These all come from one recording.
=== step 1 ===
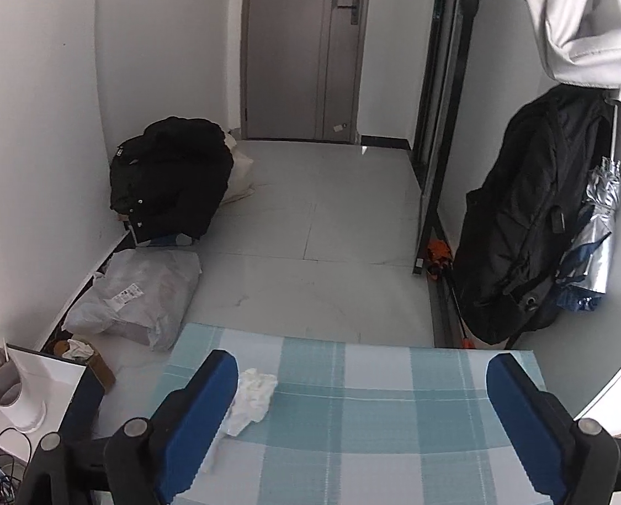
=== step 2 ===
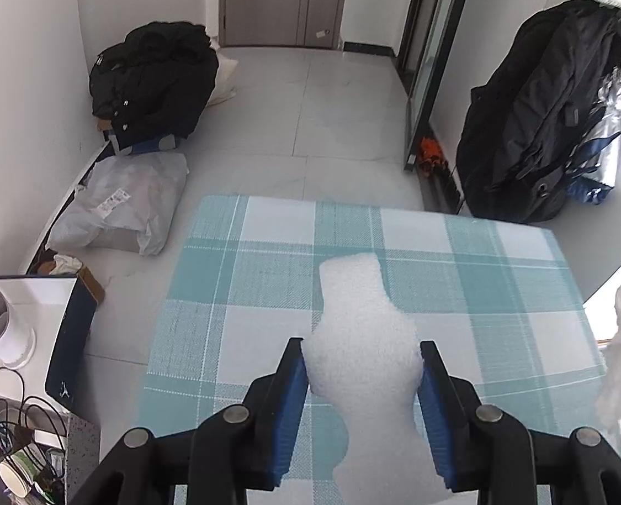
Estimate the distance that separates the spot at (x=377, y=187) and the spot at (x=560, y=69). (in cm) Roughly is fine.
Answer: Around 76 cm, point to point.
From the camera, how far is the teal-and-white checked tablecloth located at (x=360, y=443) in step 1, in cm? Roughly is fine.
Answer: It's about 28 cm away.
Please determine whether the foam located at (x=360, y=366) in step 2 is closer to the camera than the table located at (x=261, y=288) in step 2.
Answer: Yes.
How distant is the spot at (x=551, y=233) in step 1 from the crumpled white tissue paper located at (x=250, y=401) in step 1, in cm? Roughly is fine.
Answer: Looks like 45 cm.
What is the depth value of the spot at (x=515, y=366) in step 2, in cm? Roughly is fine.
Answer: About 26 cm.
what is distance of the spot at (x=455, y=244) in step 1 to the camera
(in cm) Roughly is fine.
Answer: It's 109 cm away.
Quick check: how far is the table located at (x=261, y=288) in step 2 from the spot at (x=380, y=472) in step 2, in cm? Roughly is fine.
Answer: Estimated: 22 cm.
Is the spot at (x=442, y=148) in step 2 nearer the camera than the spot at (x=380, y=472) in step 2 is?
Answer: No.
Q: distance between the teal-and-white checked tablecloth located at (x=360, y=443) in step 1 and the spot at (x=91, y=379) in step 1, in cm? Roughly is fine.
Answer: The distance is about 61 cm.
